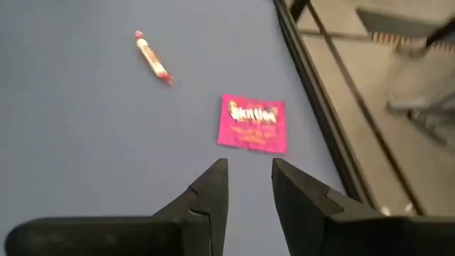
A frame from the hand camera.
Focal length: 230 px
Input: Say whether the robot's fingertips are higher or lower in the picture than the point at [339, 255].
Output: Higher
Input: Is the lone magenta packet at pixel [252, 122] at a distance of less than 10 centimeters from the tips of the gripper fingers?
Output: No
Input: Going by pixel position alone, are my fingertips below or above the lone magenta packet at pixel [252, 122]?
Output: Below
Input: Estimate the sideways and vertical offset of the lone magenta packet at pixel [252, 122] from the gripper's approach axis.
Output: Right: 1.9 centimeters, down: 3.7 centimeters
